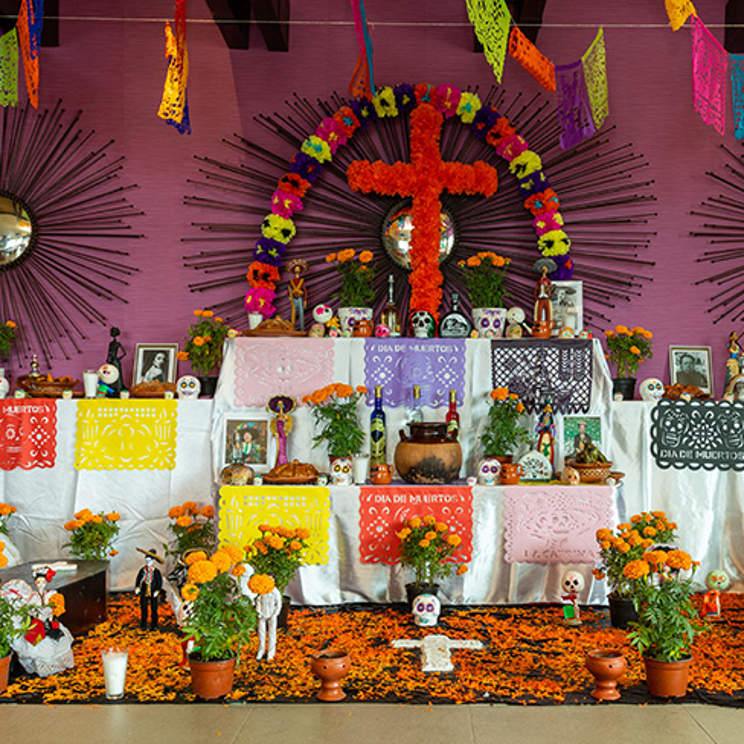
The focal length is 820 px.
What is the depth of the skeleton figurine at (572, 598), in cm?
391.0
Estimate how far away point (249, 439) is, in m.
4.719
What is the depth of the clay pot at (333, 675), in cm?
286.3
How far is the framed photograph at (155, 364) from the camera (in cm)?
516.8
